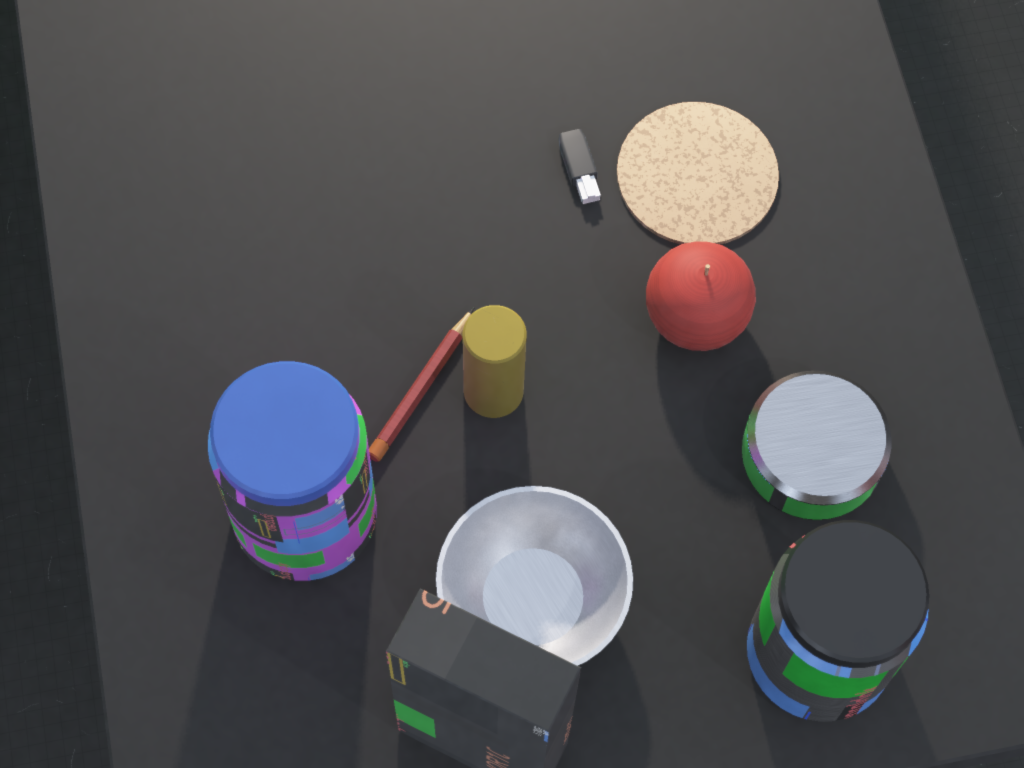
The bowl @ (539, 570) is less than 2000 mm from camera, true?
Answer: Yep
The can @ (816, 445) is less than 500 mm from camera, true?
Answer: Nope
The plug @ (579, 164) is less than 2000 mm from camera, true?
Answer: Yep
The jar @ (294, 470) is less than 830 mm from camera, true?
Answer: Nope
Point (932, 546) is less than 2000 mm from camera, true?
Answer: Yep
Point (102, 225) is less than 3000 mm from camera, true?
Answer: Yep
Camera-to-point (194, 422) range in mm? Tell me briefly.
Answer: It's roughly 1198 mm from the lens.
depth of point (650, 146)
[mm] Tell me briefly.
Answer: 1273 mm.
